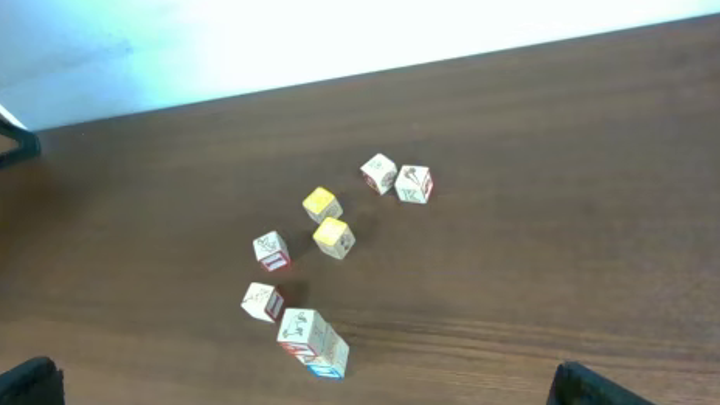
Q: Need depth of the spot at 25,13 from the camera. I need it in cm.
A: 76.2
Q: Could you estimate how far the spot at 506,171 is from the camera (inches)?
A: 22.4
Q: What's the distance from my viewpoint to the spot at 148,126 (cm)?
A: 86.0
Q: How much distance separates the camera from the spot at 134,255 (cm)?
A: 66.7
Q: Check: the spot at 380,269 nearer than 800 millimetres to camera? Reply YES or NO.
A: YES
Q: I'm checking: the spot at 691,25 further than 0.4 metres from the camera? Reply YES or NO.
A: YES
